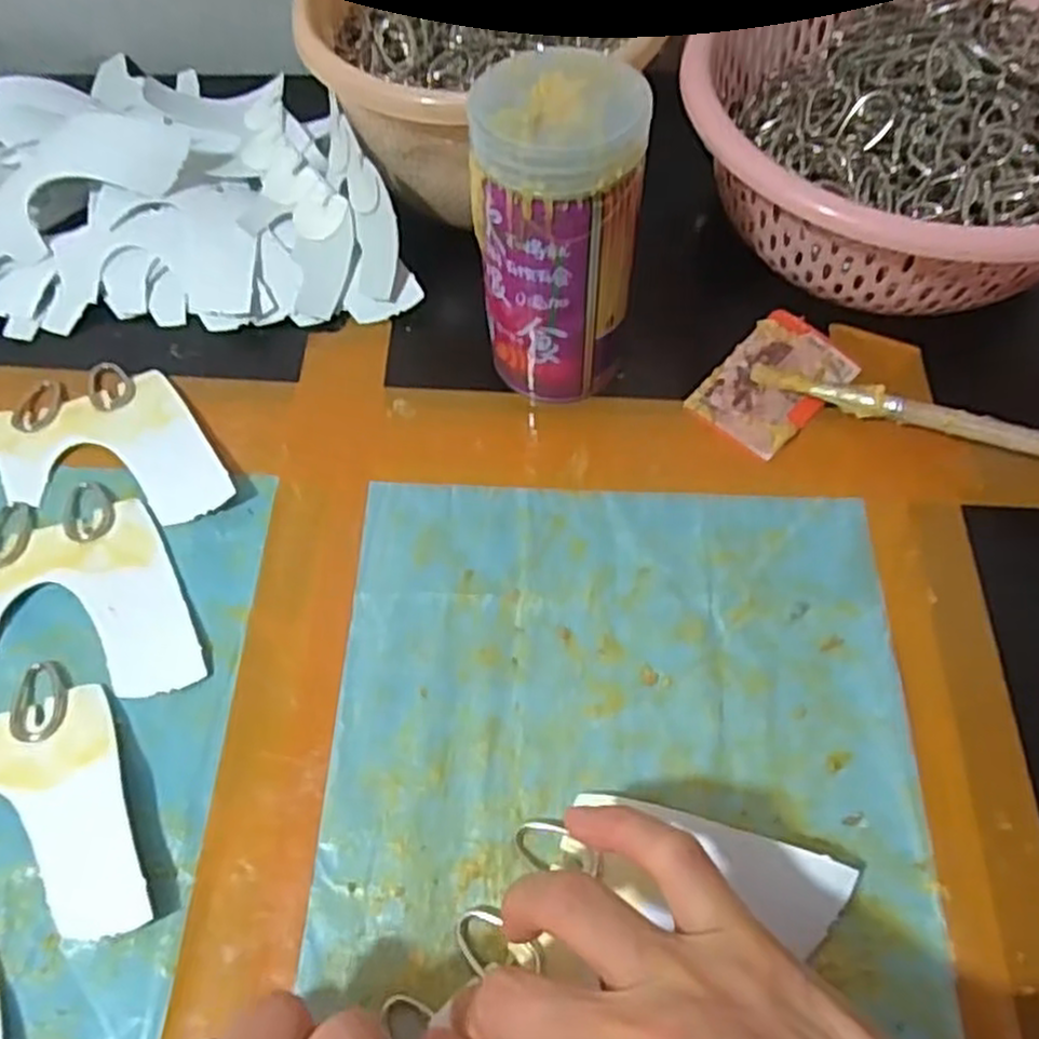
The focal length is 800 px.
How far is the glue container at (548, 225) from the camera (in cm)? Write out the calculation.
Opposite edges: (559, 47), (559, 402)
Real size ≈ 15.2 cm
Size in the image = 402 - 47 = 355 px
Distance = focal length * real size / size in the image = 800 * 15.2 / 355 = 34.3 cm
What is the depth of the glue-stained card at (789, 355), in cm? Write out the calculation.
Opposite edges: (821, 333), (726, 435)
Real size ≈ 6.7 cm
Size in the image = sqrt((821 - 726)^2 + (435 - 333)^2) = 139 px
Distance = focal length * real size / size in the image = 800 * 6.7 / 139 = 38.6 cm
